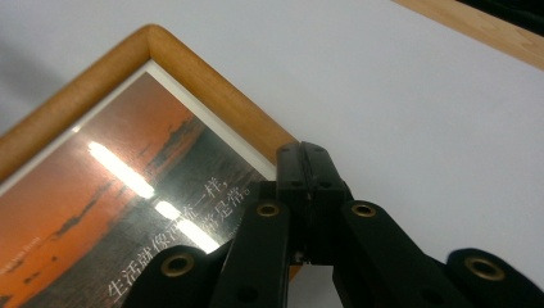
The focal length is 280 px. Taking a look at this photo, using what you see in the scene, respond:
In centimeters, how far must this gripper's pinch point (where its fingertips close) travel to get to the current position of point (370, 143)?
9.1

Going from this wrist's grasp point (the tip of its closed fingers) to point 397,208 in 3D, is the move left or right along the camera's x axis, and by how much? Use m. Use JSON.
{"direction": "right", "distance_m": 0.064}

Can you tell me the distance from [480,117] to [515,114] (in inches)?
1.10

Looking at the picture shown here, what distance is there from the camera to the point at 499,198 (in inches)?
6.61

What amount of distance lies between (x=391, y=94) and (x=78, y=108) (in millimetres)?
193

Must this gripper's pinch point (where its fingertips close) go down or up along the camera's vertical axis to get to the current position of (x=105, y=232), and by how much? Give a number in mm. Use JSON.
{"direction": "down", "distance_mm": 18}

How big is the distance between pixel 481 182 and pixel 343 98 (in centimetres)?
10.3

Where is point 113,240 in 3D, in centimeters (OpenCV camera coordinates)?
(-4.9, 2.7, 8.5)

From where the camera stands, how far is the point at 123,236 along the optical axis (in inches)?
3.38

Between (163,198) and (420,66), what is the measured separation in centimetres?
22.1

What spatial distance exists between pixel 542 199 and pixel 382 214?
6.68 inches

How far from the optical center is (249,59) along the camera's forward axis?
21.6 cm

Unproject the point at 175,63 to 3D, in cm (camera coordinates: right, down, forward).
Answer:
(-3.4, -3.2, 9.9)

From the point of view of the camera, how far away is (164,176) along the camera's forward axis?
0.09 meters

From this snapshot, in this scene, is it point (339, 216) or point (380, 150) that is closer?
point (339, 216)

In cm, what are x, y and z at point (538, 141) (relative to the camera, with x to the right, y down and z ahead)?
(18.4, -0.8, 19.1)

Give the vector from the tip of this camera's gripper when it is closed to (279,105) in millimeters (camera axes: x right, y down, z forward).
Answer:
(-4, -40, 82)

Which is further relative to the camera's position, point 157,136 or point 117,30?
point 117,30

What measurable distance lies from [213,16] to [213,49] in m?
0.04

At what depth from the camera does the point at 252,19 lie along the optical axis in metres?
0.24

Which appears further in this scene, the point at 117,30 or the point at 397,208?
the point at 117,30

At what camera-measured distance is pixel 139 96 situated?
9.9cm

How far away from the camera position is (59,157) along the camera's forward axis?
92 millimetres

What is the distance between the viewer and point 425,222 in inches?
6.22

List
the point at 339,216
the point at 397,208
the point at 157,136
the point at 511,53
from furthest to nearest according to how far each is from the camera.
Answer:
the point at 511,53 > the point at 397,208 > the point at 157,136 > the point at 339,216

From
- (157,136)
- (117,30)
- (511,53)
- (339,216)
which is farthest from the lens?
(511,53)

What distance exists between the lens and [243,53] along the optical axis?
22.0 centimetres
